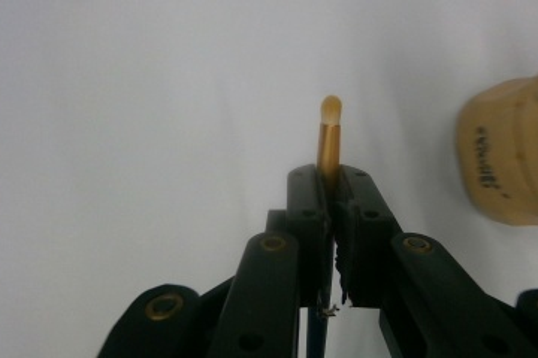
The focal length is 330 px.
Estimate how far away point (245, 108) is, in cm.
20.8
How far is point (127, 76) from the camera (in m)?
0.210
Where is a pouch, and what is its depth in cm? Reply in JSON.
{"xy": [535, 158], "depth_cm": 13.7}
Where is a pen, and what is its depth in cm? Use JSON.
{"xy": [329, 134], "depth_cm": 9.8}
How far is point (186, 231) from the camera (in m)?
0.201
